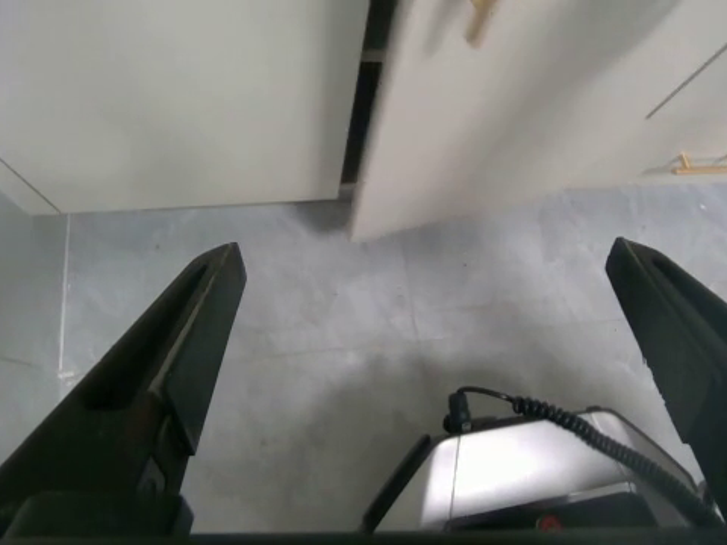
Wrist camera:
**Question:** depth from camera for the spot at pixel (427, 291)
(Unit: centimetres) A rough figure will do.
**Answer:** about 83 cm

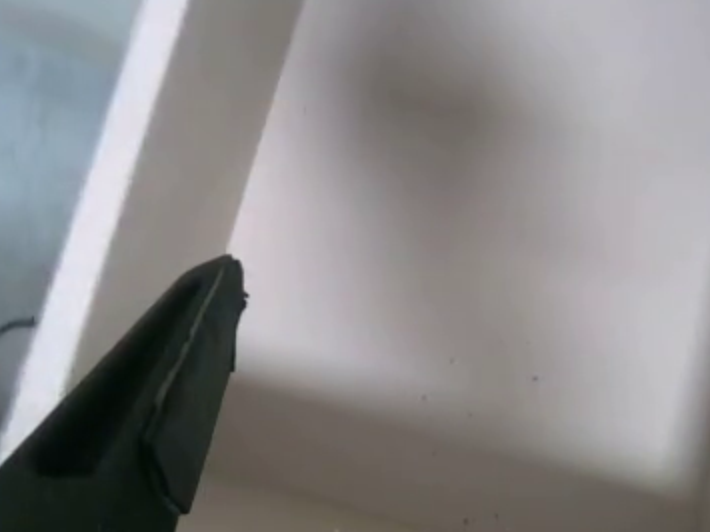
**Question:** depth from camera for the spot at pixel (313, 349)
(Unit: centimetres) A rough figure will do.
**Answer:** about 41 cm

